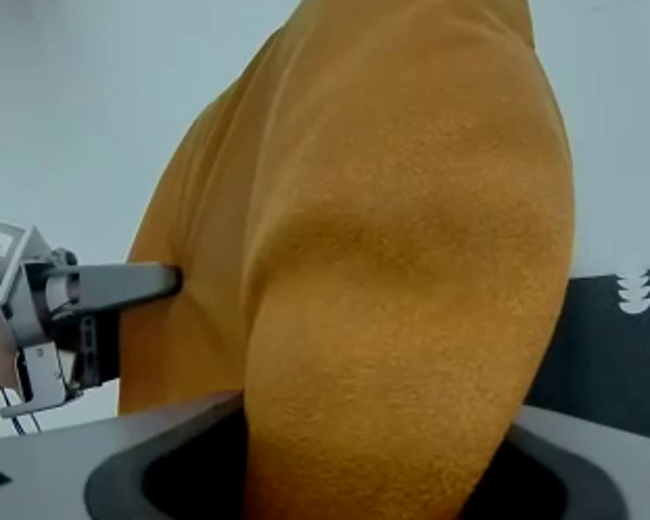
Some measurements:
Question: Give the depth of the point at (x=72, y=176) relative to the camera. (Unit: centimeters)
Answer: 108cm.

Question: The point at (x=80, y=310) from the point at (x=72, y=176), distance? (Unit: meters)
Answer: 1.28m.

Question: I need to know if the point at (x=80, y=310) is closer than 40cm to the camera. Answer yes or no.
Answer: Yes.

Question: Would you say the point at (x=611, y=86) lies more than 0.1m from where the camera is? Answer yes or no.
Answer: Yes.

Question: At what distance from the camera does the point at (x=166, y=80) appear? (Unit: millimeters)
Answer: 761mm.

